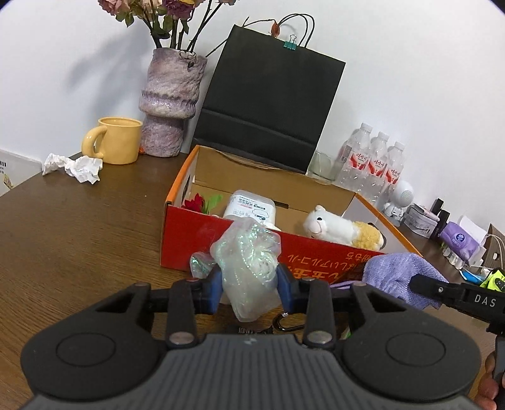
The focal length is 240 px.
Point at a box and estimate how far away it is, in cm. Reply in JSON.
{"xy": [196, 243], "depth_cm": 20.5}
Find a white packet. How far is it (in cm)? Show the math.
Position in the image: (252, 208)
Opposite edges: (228, 202), (275, 214)
Size in pixels = sqrt((275 - 228)^2 + (214 - 202)^2) = 49 px
Real size ≈ 6.3 cm
Distance = focal length * real size / size in pixels = 240 * 6.3 / 49 = 30.9 cm
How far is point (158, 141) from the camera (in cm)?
47.5
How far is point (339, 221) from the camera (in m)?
0.320
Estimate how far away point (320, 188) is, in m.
0.444
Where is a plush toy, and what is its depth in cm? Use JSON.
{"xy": [342, 227], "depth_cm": 31.2}
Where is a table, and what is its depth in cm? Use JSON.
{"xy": [79, 239], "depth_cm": 20.4}
